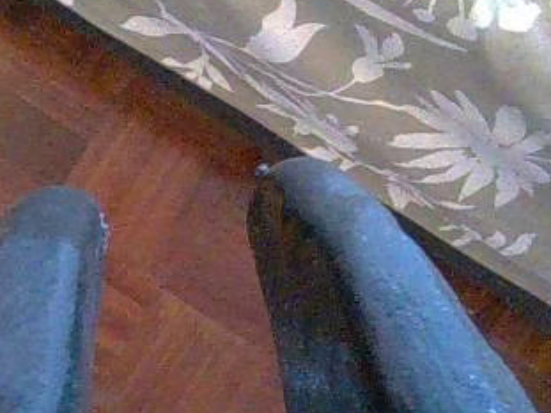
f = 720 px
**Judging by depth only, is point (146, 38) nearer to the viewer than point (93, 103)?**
yes

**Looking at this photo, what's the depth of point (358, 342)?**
6.5 cm

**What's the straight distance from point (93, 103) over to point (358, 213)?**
59.1 cm

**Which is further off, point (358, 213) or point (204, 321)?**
point (204, 321)

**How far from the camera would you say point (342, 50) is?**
35.3 cm

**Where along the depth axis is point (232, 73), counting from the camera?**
43.8 cm

